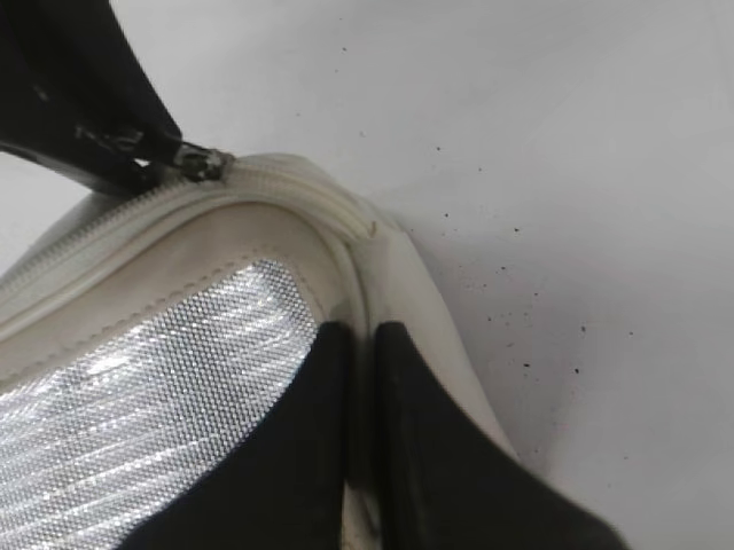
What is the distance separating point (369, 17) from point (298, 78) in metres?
0.04

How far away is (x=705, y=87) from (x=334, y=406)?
250 mm

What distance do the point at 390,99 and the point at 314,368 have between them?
0.19 m

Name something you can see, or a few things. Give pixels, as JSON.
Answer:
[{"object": "zipper track", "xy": [115, 224]}]

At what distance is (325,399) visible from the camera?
0.09 metres

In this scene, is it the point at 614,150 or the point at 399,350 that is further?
the point at 614,150

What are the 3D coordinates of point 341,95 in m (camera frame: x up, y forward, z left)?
(0.075, 0.266, 0.013)

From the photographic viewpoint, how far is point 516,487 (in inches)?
2.58

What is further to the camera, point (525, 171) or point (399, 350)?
point (525, 171)

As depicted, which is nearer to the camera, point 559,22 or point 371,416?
point 371,416

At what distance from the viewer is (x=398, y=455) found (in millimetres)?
76

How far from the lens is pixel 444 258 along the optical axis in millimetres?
266

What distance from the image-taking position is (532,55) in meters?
0.26

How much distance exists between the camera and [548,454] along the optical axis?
0.27 meters

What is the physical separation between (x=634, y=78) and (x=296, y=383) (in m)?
0.23

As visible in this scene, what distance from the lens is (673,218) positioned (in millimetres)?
259

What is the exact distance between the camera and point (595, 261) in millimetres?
262

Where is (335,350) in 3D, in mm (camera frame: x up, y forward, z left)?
(-18, 104, 6)
